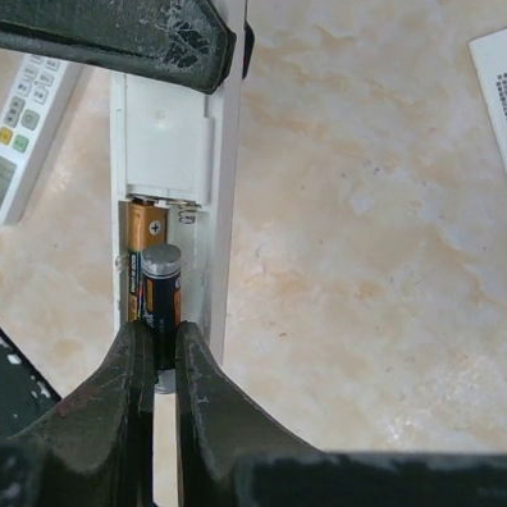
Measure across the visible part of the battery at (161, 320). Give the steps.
Physical size ≈ 3.8 cm
Opposite edges: (161, 243), (161, 391)
Size in the image = 391 - 243 = 148 px
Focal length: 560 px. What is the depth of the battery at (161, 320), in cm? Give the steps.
Depth = focal length · physical size / size in the image = 560 · 3.8 / 148 = 14.4 cm
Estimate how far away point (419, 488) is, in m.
0.032
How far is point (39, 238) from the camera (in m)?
0.406
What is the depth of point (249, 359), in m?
0.366
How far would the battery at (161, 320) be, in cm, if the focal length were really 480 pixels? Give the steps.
Depth = focal length · physical size / size in the image = 480 · 3.8 / 148 = 12.3 cm
